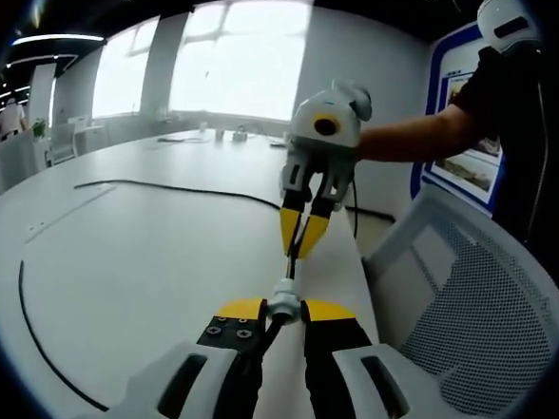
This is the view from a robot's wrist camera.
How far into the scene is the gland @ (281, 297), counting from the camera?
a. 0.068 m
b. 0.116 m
b

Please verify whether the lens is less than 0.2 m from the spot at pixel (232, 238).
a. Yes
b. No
b

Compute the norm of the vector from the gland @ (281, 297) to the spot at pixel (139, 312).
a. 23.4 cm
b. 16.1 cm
b

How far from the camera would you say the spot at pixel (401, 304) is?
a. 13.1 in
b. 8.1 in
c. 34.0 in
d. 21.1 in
b

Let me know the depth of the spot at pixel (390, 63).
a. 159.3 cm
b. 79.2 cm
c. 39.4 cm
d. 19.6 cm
a

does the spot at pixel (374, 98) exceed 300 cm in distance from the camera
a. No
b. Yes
a

